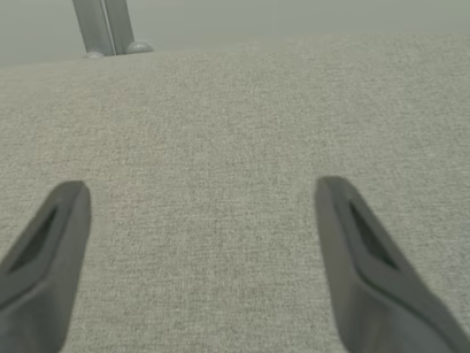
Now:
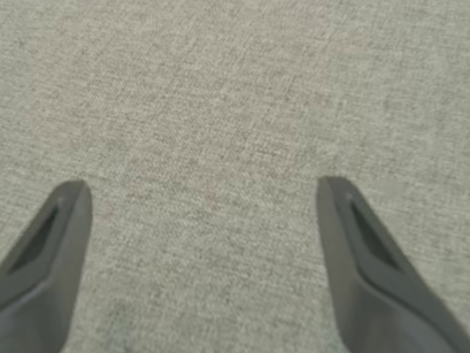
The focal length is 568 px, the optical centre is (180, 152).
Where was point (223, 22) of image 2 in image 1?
out of view
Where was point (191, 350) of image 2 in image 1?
out of view
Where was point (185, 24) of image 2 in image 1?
out of view
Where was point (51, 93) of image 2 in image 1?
out of view
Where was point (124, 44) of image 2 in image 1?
out of view
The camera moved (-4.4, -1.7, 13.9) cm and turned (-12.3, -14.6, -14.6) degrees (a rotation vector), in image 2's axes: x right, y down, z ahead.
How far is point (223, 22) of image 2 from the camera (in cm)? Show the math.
Match in image 1: out of view, so can't triangulate
Depth ≈ 19.5 cm
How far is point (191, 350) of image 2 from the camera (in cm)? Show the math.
Match in image 1: out of view, so can't triangulate
Depth ≈ 11.8 cm
